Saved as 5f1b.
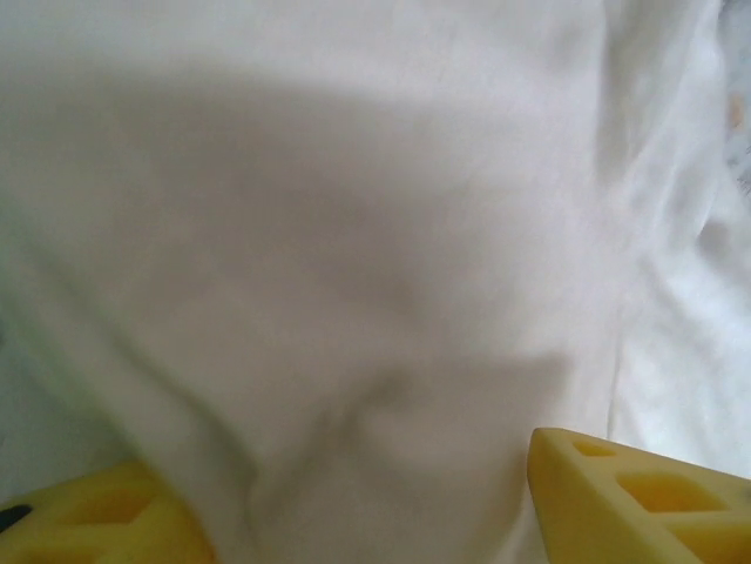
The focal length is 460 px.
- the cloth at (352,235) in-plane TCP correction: 0.8 centimeters to the left and 3.5 centimeters up
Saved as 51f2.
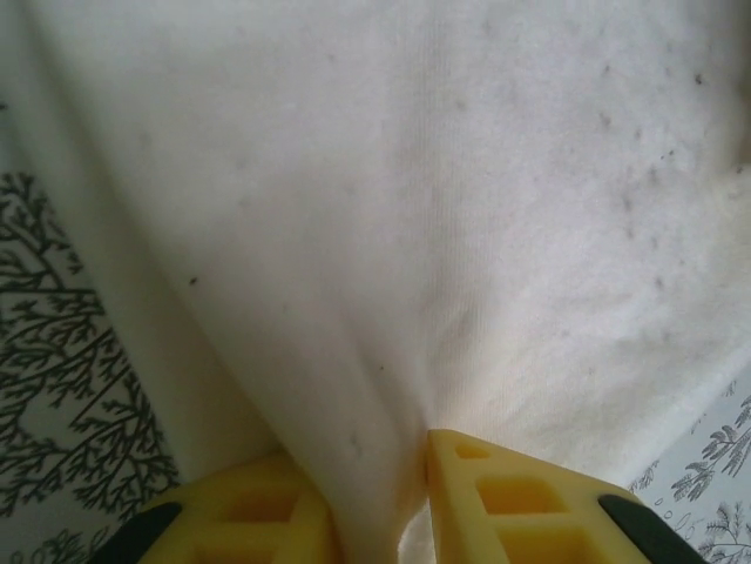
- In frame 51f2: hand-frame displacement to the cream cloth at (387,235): 0.0 centimeters to the left, 4.3 centimeters up and 1.0 centimeters forward
